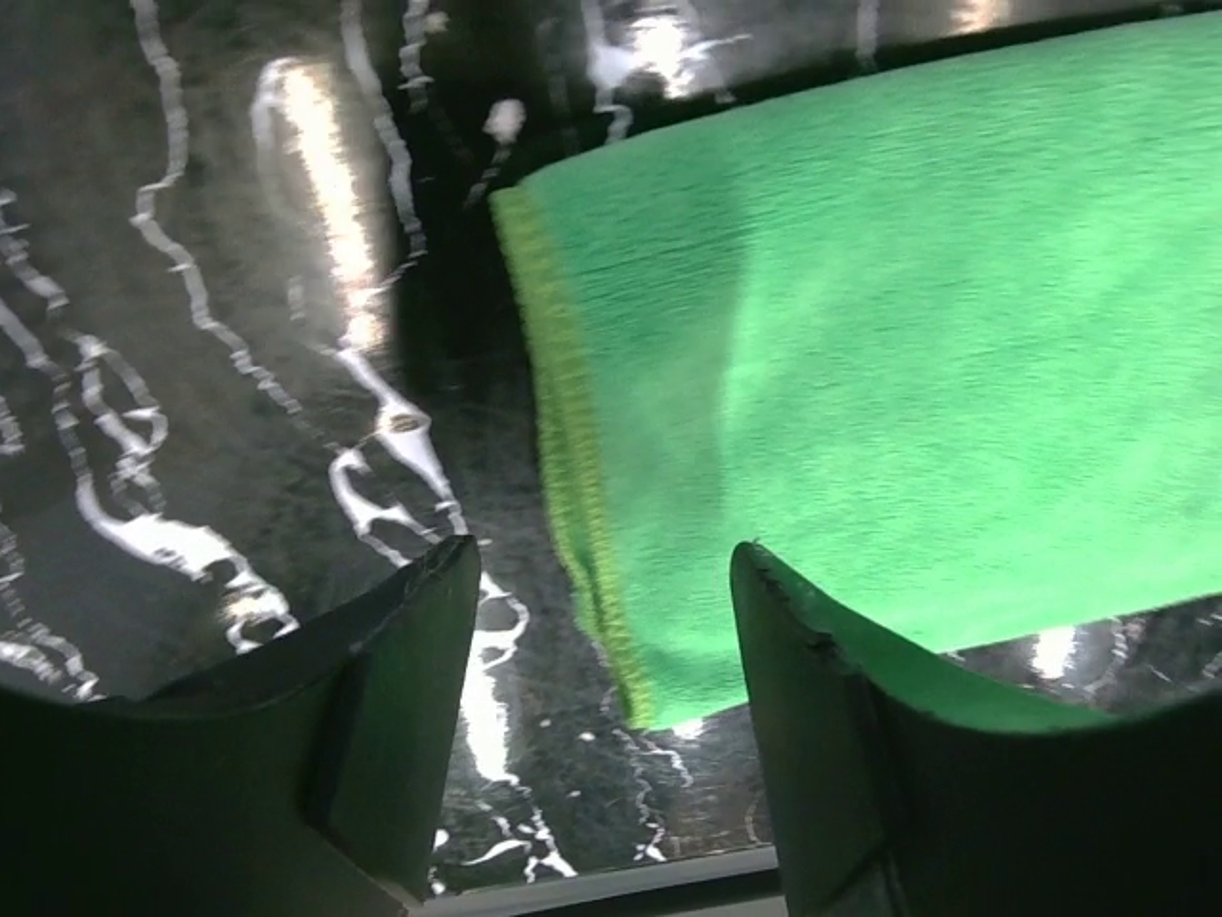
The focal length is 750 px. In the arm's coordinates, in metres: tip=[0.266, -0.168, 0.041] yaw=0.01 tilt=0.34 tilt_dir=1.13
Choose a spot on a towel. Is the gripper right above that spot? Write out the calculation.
Towel: pixel (884, 325)
Going straight down, the gripper lands at: (595, 523)
Error right in the image ~ 0.057 m
Error up in the image ~ 0.041 m
Image right, in the arm's axes = (cos(yaw), sin(yaw)) = (cos(0.01), sin(0.01)) = (1.000, 0.010)
Image up, in the arm's axes = (-sin(yaw), cos(yaw)) = (-0.010, 1.000)
Move = error right * image right + error up * image up = 0.057 * (1.000, 0.010) + 0.041 * (-0.010, 1.000) = (0.057, 0.042) m
Goal = tip + move = (0.266, -0.168) + (0.057, 0.042) = (0.323, -0.126) m
Distance to move = sqrt(0.057**2 + 0.042**2) = 0.071 m
Lined up (within 0.02 m)? 0.071 >= 0.02, so no
